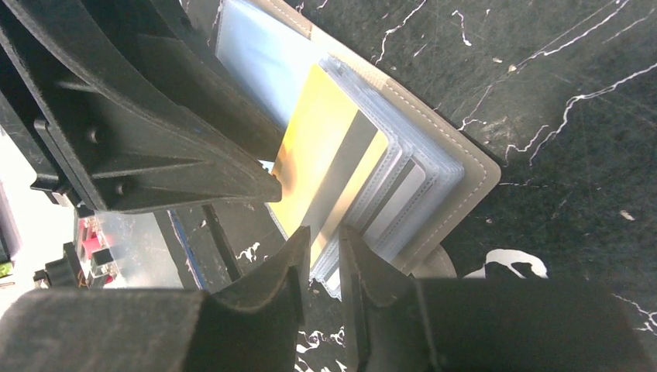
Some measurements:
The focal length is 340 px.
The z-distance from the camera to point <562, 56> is 97 millimeters.
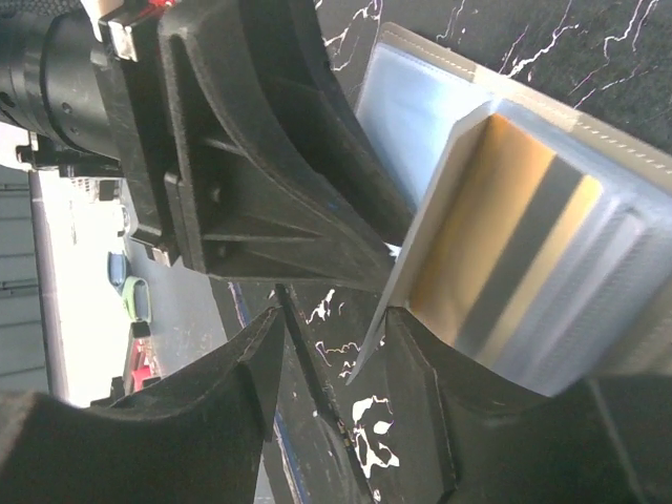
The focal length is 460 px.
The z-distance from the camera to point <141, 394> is 76 millimeters.
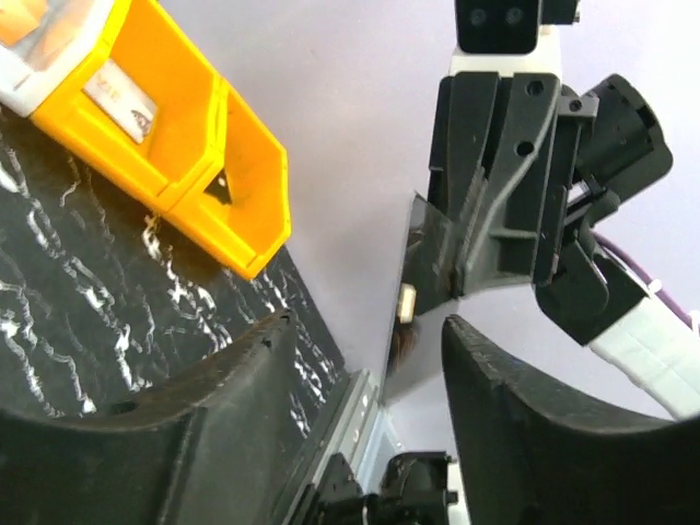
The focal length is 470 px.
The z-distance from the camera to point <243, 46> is 643 millimeters.
